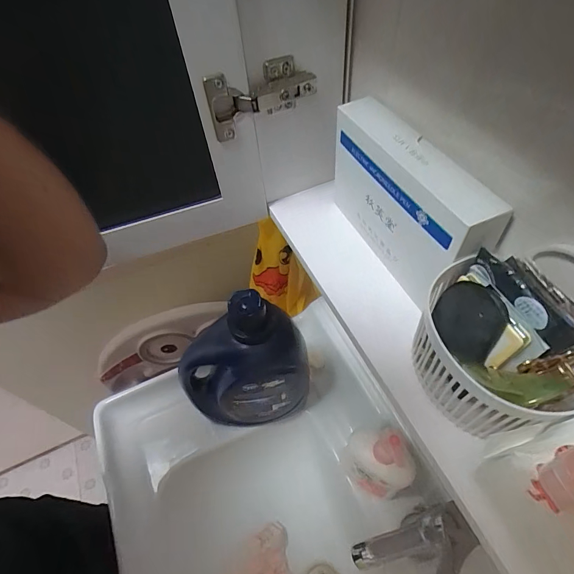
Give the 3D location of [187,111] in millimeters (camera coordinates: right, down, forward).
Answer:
(-92, -162, 336)

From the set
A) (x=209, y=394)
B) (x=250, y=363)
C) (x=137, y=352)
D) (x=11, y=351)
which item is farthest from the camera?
(x=11, y=351)

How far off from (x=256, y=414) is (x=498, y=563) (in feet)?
1.28

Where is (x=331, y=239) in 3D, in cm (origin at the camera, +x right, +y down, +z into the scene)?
(6.1, -6.4, 49.7)

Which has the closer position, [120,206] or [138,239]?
[138,239]

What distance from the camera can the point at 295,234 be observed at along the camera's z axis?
1.615 feet

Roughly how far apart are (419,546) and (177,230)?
1.551ft

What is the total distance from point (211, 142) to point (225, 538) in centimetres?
61.8

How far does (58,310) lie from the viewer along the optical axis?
85.2 centimetres

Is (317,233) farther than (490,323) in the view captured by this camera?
Yes

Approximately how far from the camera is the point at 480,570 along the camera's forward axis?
50.4 centimetres

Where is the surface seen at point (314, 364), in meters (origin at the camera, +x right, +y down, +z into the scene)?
(0.050, 0.143, 0.673)

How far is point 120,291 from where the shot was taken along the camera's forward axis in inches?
33.82

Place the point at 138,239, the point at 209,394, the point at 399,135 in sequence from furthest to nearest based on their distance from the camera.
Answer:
the point at 209,394 → the point at 138,239 → the point at 399,135

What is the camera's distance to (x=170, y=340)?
2.478 ft

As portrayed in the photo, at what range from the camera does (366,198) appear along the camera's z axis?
358 mm

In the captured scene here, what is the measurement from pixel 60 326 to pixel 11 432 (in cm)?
37.4

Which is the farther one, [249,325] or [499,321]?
[249,325]

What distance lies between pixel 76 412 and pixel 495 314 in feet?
3.92

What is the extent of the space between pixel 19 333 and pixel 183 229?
67.0 centimetres

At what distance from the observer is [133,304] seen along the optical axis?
0.89 meters

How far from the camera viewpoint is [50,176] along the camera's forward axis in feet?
0.67

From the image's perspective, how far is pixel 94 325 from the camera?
35.41 inches
